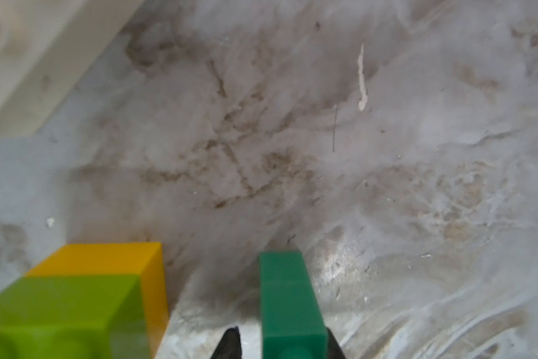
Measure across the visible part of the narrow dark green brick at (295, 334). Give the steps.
Real size ≈ 1.5 cm
Opposite edges: (262, 336), (326, 334)
Size in pixels = √((326 - 262)² + (336 - 334)²) = 64 px
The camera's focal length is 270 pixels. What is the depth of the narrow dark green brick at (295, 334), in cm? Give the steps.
Depth = focal length · real size / size in pixels = 270 · 1.5 / 64 = 6.3 cm
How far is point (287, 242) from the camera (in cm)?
9.8
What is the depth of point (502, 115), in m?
0.093
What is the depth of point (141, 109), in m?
0.082
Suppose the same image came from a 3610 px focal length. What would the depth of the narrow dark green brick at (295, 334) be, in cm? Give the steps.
Depth = focal length · real size / size in pixels = 3610 · 1.5 / 64 = 84.6 cm
